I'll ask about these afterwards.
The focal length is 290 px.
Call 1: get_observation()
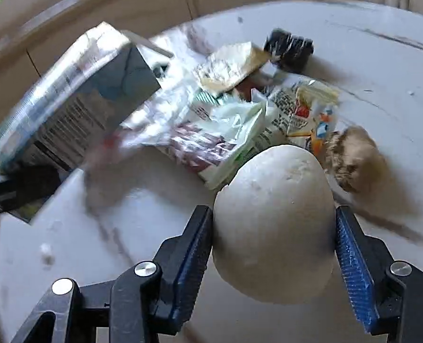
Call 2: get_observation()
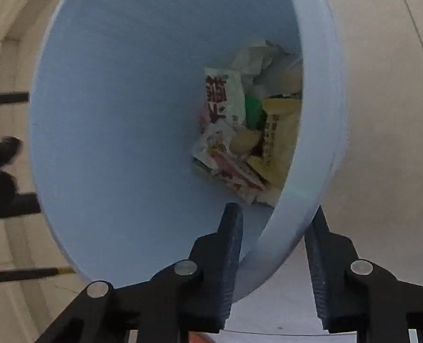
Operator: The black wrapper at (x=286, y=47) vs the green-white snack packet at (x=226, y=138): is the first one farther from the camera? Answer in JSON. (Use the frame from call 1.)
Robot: {"estimate": true}
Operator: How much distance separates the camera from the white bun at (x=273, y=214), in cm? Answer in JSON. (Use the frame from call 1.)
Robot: {"estimate_cm": 10.3}
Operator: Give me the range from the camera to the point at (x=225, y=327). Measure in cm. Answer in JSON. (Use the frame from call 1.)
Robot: {"estimate_cm": 13.1}
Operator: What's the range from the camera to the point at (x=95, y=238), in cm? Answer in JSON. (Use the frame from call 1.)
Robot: {"estimate_cm": 19.6}
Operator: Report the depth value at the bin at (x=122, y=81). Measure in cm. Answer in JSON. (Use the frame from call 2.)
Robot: {"estimate_cm": 24.2}
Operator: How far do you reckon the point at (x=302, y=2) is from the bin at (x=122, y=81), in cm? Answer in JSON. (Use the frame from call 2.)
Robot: {"estimate_cm": 19.6}
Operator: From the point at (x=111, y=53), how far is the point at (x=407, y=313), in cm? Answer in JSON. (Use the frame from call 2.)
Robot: {"estimate_cm": 25.4}
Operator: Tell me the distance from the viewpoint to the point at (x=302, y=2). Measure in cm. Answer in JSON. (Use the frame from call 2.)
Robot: {"estimate_cm": 8.0}
